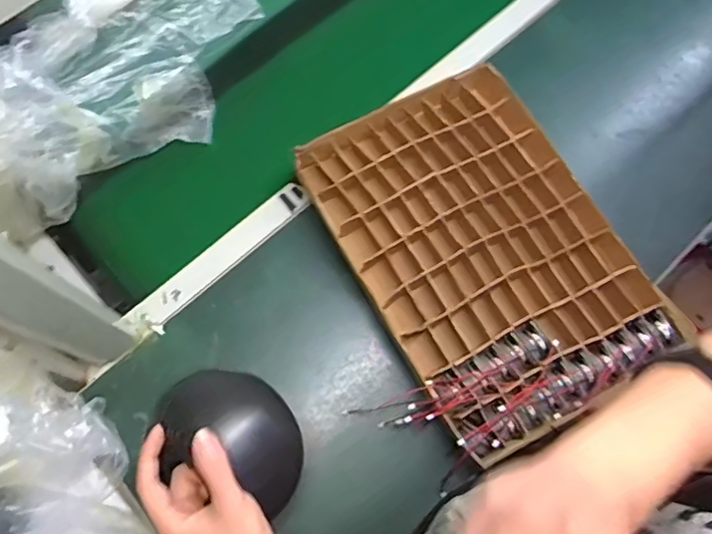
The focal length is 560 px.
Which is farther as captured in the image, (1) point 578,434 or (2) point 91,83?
(2) point 91,83

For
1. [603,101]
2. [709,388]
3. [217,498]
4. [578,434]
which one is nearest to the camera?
[578,434]

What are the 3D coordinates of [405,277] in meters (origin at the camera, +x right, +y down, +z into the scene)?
(0.062, 0.013, 0.710)

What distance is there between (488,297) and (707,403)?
0.372 metres

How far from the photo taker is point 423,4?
3.713 ft

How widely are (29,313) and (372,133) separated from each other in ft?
1.548

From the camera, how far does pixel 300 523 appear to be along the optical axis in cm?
69.4

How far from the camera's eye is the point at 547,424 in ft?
2.174

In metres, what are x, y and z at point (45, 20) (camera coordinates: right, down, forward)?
(-0.450, -0.357, 0.790)

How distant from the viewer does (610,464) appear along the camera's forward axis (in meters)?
0.299

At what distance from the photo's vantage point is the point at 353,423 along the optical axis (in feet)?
2.289

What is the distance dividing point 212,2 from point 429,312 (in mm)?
599

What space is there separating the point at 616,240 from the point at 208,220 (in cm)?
61.6

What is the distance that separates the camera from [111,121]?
80.2 centimetres

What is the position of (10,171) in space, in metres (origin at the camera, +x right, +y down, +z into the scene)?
(-0.474, -0.130, 0.746)

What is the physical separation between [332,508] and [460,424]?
192 millimetres

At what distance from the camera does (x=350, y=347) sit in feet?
2.359

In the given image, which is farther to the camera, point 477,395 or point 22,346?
point 477,395

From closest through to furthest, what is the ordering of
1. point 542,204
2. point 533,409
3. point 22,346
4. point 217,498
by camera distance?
point 217,498 < point 22,346 < point 533,409 < point 542,204

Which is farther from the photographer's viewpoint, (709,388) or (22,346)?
(22,346)

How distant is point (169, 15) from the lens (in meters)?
0.864

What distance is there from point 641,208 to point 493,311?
1.051 feet

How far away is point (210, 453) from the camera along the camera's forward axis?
0.392 meters
